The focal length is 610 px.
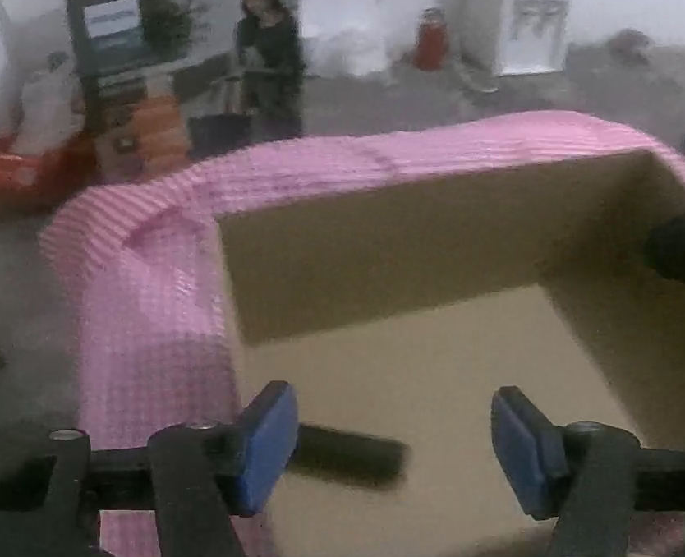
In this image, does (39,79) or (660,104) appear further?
(660,104)

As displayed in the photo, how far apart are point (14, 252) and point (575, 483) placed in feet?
4.196

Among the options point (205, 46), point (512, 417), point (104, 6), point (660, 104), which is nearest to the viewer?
point (512, 417)

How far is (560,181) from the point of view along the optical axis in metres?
0.390

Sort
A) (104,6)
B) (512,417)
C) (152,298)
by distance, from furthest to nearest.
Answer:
(104,6) → (152,298) → (512,417)

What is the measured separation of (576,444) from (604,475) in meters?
0.015

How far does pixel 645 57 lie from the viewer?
1.863 meters

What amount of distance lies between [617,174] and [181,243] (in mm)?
332

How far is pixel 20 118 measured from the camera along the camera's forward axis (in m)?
1.375

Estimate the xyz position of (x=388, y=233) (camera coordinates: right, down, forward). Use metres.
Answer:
(0.029, -0.028, 0.381)

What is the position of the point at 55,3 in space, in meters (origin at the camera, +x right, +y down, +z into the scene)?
(-0.790, -0.724, 1.424)

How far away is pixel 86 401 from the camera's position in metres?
0.365

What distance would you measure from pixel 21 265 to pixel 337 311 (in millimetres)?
960

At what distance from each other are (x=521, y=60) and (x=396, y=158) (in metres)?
1.338

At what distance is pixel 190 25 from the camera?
100.7cm

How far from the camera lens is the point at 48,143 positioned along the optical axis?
120.8cm

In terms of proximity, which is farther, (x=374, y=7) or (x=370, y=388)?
(x=374, y=7)

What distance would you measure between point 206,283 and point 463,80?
141.3cm

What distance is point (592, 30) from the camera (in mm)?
1822

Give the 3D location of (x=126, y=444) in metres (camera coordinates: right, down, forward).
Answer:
(-0.129, 0.098, 0.344)

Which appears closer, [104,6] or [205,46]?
[104,6]

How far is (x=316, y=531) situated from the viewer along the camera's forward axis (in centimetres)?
30.4

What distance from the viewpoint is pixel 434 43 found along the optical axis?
5.443 feet
